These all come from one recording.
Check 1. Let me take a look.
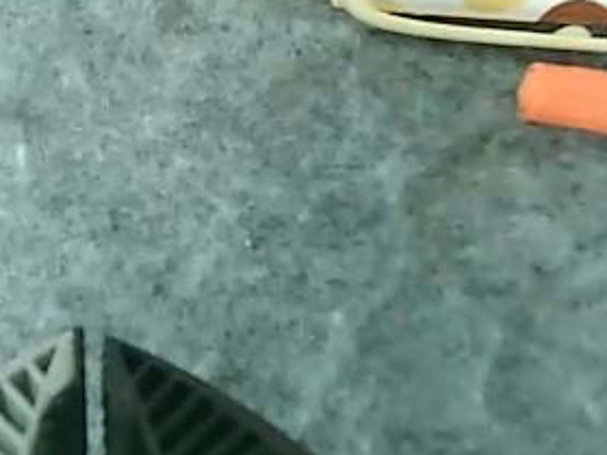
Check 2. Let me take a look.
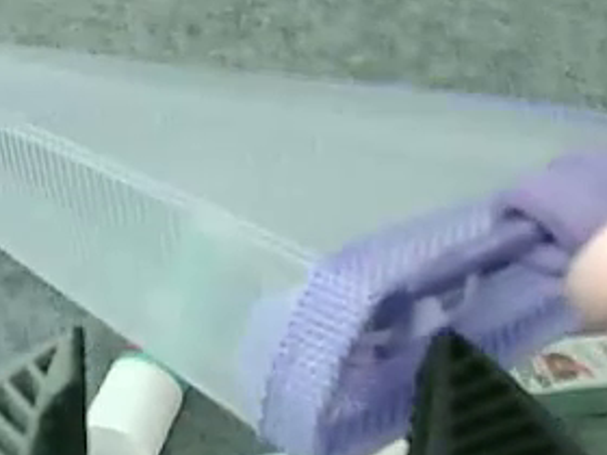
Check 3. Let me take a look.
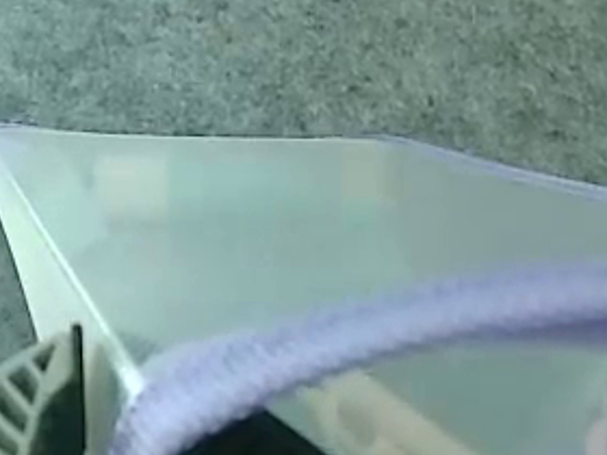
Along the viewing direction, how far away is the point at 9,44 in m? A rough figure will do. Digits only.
0.30
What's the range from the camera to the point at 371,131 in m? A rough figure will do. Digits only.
0.34
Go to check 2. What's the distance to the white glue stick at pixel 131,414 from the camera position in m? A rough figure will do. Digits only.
0.23
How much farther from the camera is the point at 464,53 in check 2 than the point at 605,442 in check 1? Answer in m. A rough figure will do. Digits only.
0.25
